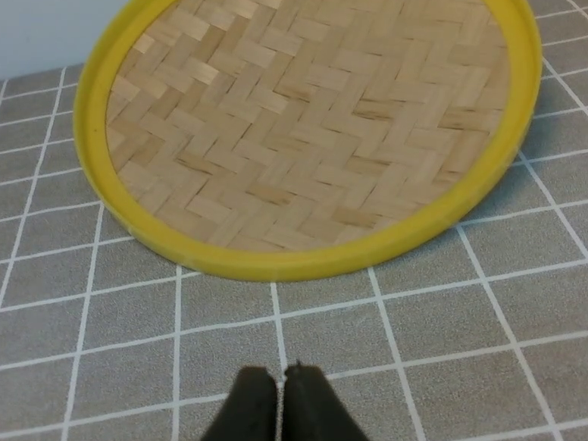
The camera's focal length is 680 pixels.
What's the z-distance of pixel (313, 427) from the camera (millimeters)? 91
How far off is pixel (41, 336) from whoever took this picture (millimeters)? 323
How far away does pixel (111, 358) sit from the point where this was shot (millimeters)? 306
From this vantage point, how far off is pixel (267, 320) (millimeters)? 312
I'd like the distance from the camera to pixel (39, 126). Give it in millimeters. 481
